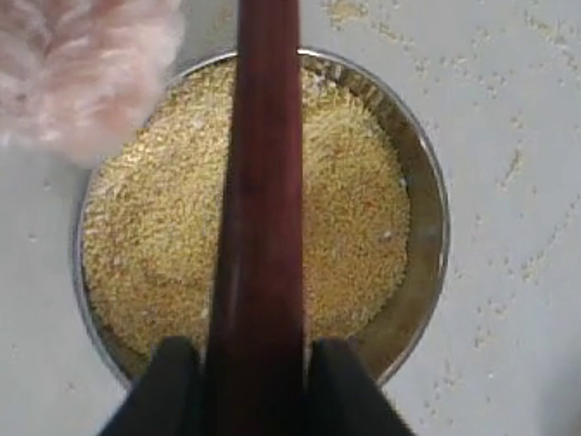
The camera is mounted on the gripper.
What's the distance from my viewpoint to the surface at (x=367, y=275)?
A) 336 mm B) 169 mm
A
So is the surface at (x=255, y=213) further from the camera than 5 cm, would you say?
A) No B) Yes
B
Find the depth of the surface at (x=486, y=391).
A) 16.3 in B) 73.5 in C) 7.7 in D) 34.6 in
A
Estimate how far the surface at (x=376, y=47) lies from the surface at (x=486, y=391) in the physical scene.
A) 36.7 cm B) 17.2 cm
B
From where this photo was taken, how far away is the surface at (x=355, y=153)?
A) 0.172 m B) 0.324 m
B
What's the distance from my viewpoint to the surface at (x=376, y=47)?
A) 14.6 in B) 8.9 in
A
